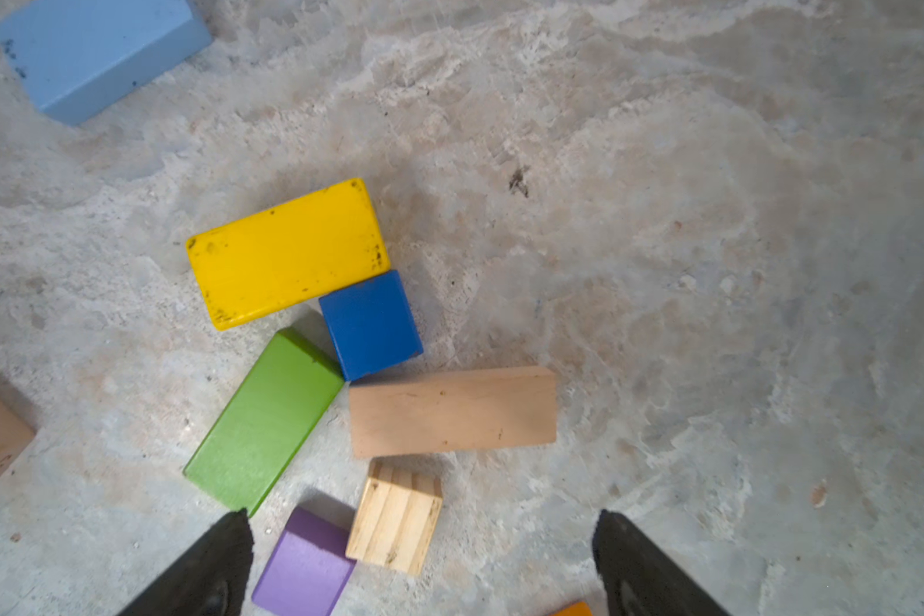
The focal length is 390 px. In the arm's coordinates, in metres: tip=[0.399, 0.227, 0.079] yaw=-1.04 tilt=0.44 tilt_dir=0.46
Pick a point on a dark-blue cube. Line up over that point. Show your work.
Dark-blue cube: at (367, 312)
Spot straight below the gripper: (410, 457)
Offset right in the image ≈ -0.015 m
Offset up in the image ≈ 0.049 m
Image right, in the arm's axes = (cos(yaw), sin(yaw)) = (cos(-1.04), sin(-1.04)) = (0.506, -0.862)
Image up, in the arm's axes = (-sin(yaw), cos(yaw)) = (0.862, 0.506)
Move = offset right × image right + offset up × image up = -0.015 × (0.506, -0.862) + 0.049 × (0.862, 0.506) = (0.035, 0.038) m
Target = tip + move = (0.399, 0.227) + (0.035, 0.038) = (0.434, 0.265) m
Length of the move = √(0.035² + 0.038²) = 0.052 m
Already lined up (within 0.02 m)? 0.052 ≥ 0.02, so no
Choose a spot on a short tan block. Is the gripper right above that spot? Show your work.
Short tan block: at (402, 497)
Spot straight below the gripper: (410, 457)
Offset right in the image ≈ -0.004 m
Offset up in the image ≈ -0.014 m
Image right, in the arm's axes = (cos(yaw), sin(yaw)) = (cos(-1.04), sin(-1.04)) = (0.506, -0.862)
Image up, in the arm's axes = (-sin(yaw), cos(yaw)) = (0.862, 0.506)
Move = offset right × image right + offset up × image up = -0.004 × (0.506, -0.862) + (-0.014) × (0.862, 0.506) = (-0.014, -0.004) m
Target = tip + move = (0.399, 0.227) + (-0.014, -0.004) = (0.385, 0.223) m
Length of the move = √((-0.014)² + (-0.004)²) = 0.015 m
Lined up (within 0.02 m)? 0.015 < 0.02, so yes
